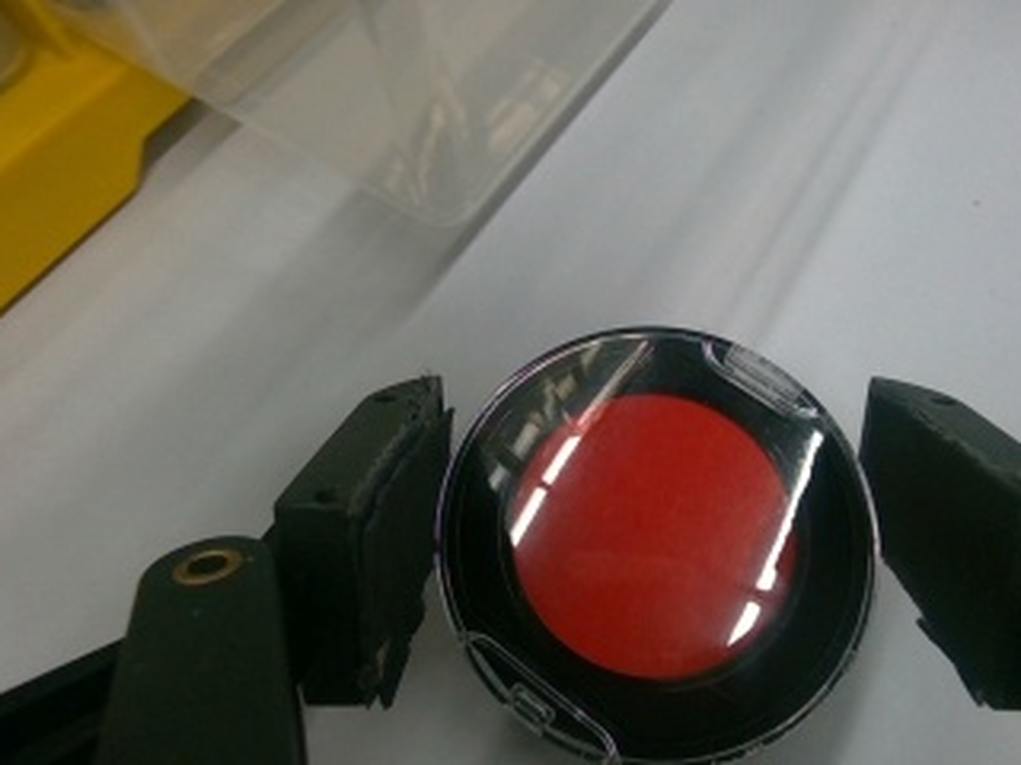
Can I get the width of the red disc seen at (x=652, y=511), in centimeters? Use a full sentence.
A grasp on the red disc seen at (x=652, y=511) requires a jaw opening of about 3.4 centimeters.
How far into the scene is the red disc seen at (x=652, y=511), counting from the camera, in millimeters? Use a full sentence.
Measured from the camera, the red disc seen at (x=652, y=511) is 83 millimeters away.
